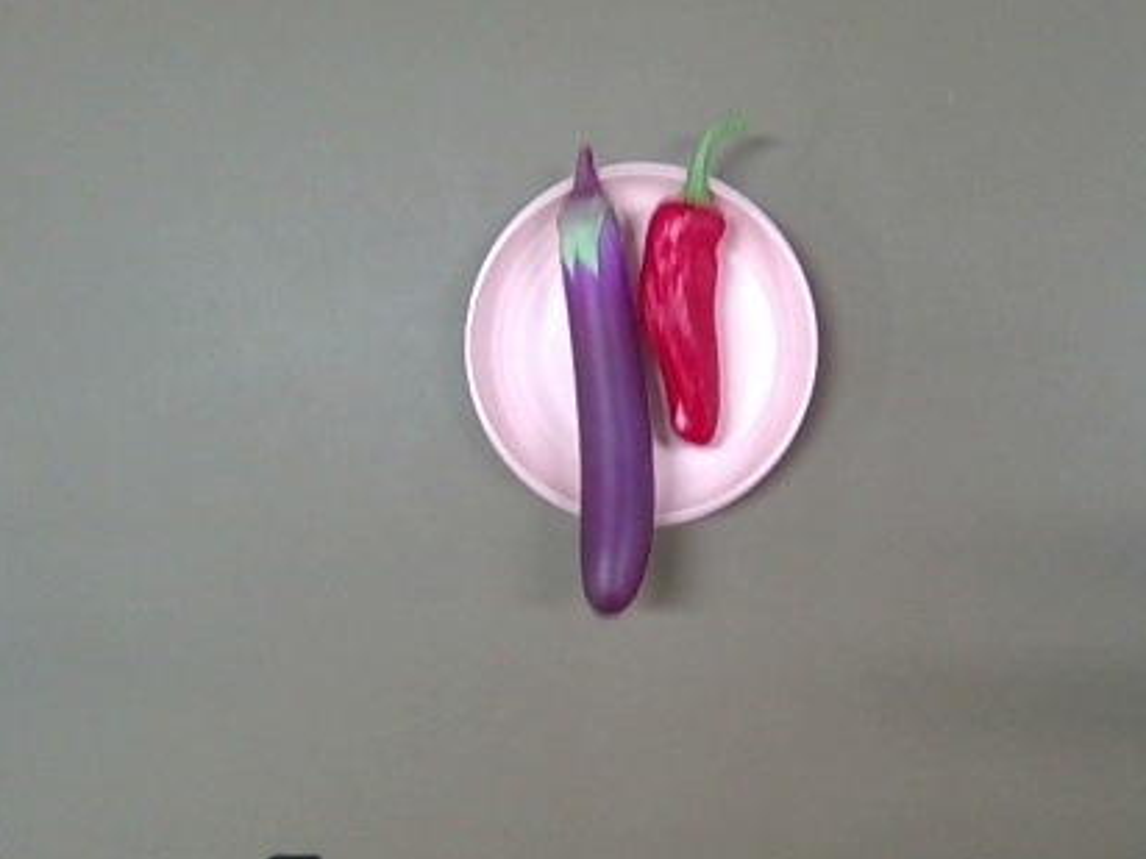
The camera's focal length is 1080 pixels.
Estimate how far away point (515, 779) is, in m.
0.653
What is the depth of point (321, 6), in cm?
62.1
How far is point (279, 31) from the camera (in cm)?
62.4
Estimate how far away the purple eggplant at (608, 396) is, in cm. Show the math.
True size ≈ 24.9 cm
Edges: (592, 150), (623, 608)
Size in pixels = √((623 − 592)² + (608 − 150)²) = 459 px
Depth = focal length × true size / size in pixels = 1080 × 24.9 / 459 = 58.6 cm
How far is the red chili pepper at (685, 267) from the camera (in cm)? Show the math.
True size ≈ 14.9 cm
Edges: (672, 424), (696, 150)
Size in pixels = √((696 − 672)² + (424 − 150)²) = 275 px
Depth = focal length × true size / size in pixels = 1080 × 14.9 / 275 = 58.5 cm
